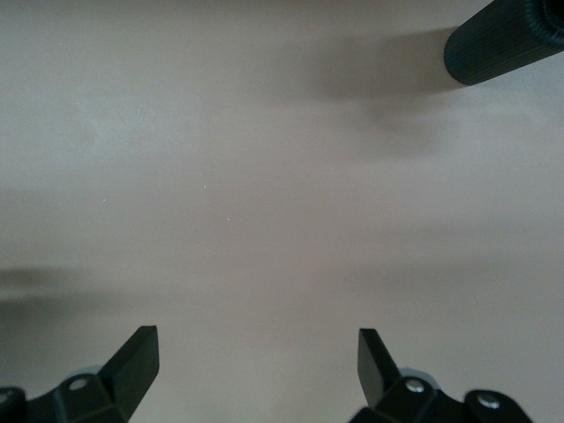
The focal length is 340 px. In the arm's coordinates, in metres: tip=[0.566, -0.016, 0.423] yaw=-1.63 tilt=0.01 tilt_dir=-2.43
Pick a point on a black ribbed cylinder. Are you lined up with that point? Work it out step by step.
Black ribbed cylinder: pixel (512, 34)
Going straight down, the gripper lands at: (273, 217)
Offset right in the image ≈ 0.277 m
Offset up in the image ≈ 0.231 m
Image right, in the arm's axes = (cos(yaw), sin(yaw)) = (cos(-1.63), sin(-1.63)) = (-0.059, -0.998)
Image up, in the arm's axes = (-sin(yaw), cos(yaw)) = (0.998, -0.059)
Move = offset right * image right + offset up * image up = 0.277 * (-0.059, -0.998) + 0.231 * (0.998, -0.059) = (0.214, -0.290) m
New position = tip + move = (0.566, -0.016) + (0.214, -0.290) = (0.780, -0.306) m
Distance to move = sqrt(0.214^2 + (-0.290)^2) = 0.360 m
Lined up (within 0.02 m)? 0.360 >= 0.02, so no
